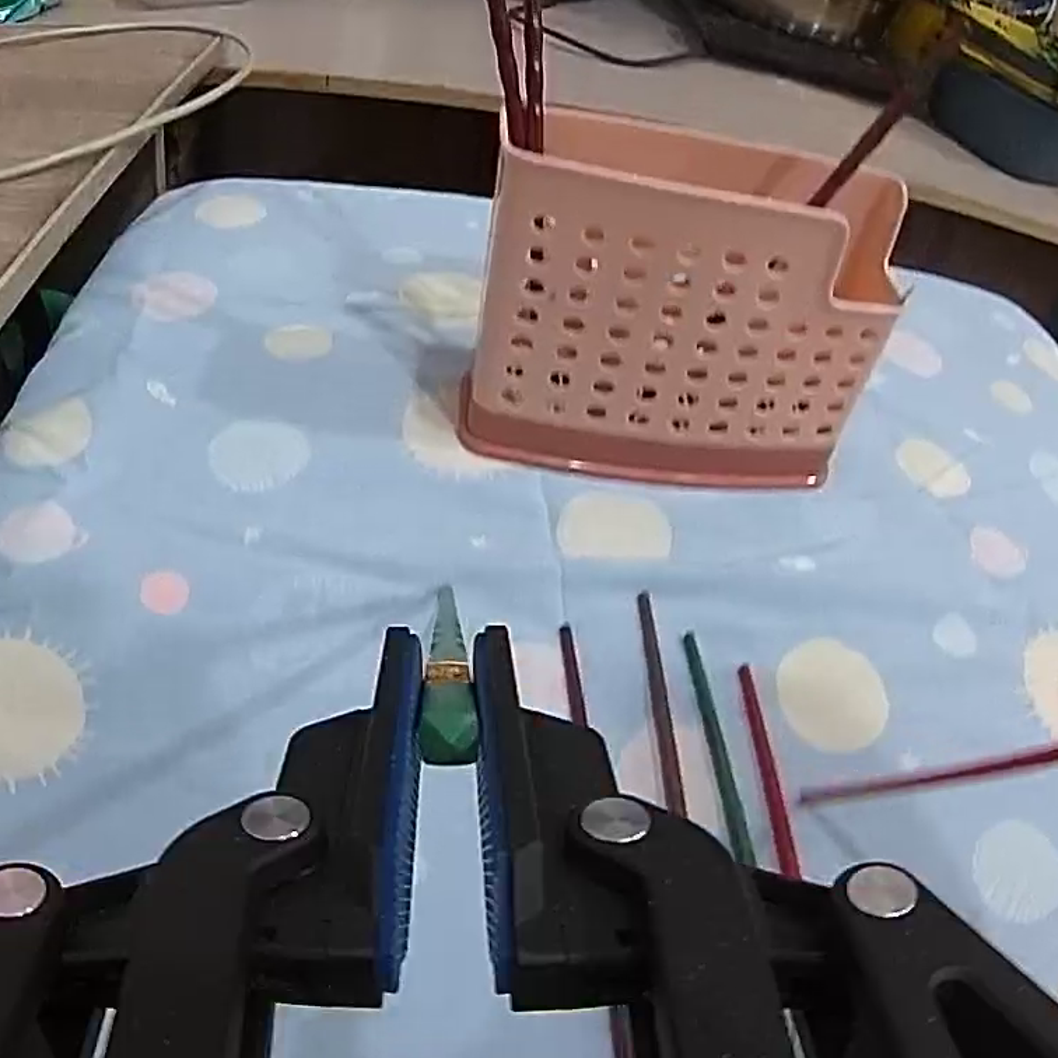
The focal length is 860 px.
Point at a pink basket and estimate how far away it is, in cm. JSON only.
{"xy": [680, 323], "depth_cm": 34.0}
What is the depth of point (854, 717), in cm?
30.4
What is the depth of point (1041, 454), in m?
0.44
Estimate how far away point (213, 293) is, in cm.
46.4
